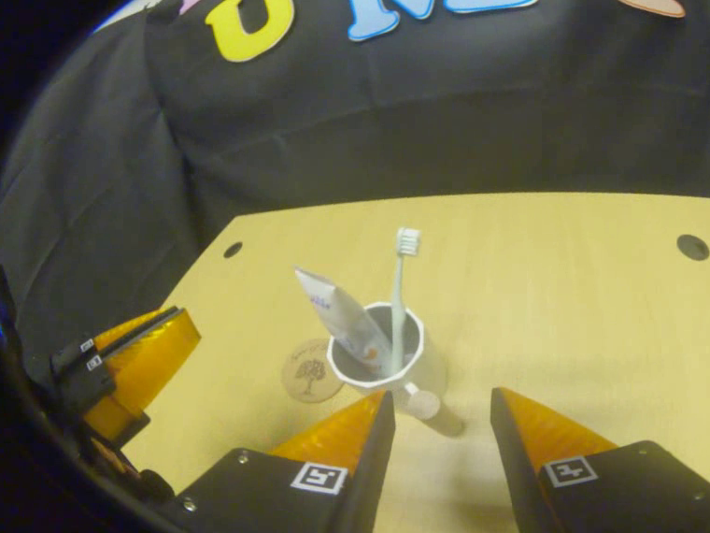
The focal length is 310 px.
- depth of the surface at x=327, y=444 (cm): 9.5
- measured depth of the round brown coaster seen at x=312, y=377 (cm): 29.4
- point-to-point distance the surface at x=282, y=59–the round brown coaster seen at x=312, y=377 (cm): 69.7
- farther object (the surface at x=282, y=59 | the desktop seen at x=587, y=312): surface at x=282, y=59
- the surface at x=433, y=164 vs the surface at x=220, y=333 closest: surface at x=220, y=333
